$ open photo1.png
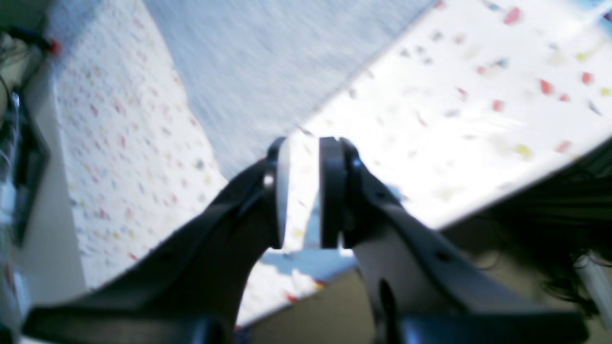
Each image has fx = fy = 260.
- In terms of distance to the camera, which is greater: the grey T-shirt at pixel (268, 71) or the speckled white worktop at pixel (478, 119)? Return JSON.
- {"estimate": "grey T-shirt"}
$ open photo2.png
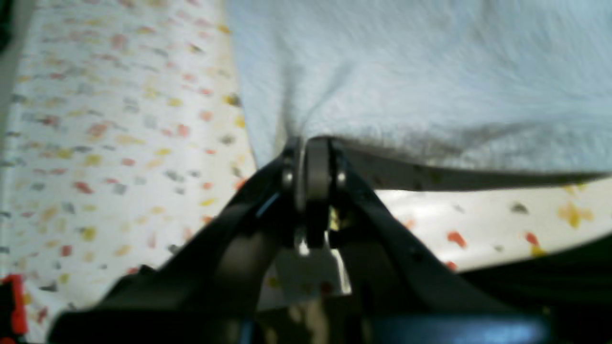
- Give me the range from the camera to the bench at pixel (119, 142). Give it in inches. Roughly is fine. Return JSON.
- {"estimate_in": 9}
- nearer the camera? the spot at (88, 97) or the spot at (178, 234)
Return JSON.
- {"estimate": "spot at (178, 234)"}
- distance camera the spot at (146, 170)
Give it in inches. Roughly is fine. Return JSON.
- {"estimate_in": 9}
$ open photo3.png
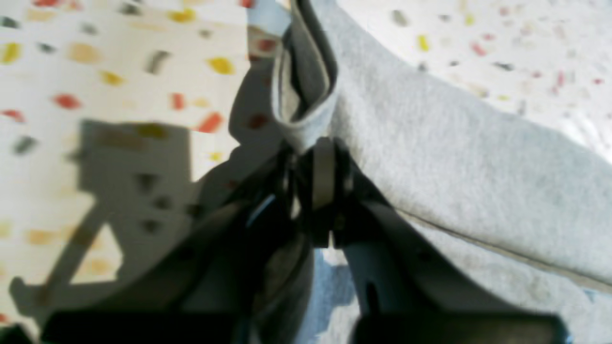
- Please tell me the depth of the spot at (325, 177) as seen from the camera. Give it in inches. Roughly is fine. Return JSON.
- {"estimate_in": 4}
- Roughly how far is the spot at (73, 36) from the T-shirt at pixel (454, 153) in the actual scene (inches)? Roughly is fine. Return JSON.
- {"estimate_in": 8}
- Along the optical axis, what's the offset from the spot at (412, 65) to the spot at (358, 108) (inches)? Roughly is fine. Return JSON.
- {"estimate_in": -1}
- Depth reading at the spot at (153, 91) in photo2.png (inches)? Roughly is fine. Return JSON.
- {"estimate_in": 10}
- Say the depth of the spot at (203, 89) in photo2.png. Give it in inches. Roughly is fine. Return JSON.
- {"estimate_in": 9}
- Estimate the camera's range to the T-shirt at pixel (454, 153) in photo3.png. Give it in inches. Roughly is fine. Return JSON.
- {"estimate_in": 6}
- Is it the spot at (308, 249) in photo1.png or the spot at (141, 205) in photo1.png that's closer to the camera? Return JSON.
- {"estimate": "spot at (308, 249) in photo1.png"}
